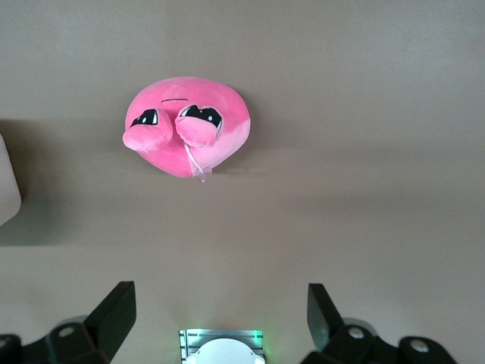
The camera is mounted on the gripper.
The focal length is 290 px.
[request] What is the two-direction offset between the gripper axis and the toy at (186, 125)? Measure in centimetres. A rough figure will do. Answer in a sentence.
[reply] The in-plane displacement from the gripper axis to the toy at (186, 125) amounts to 5 centimeters to the left and 10 centimeters up.
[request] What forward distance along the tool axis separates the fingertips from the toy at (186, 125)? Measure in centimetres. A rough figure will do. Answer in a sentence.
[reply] The remaining forward travel before the fingers are even with the toy at (186, 125) is 18 centimeters.
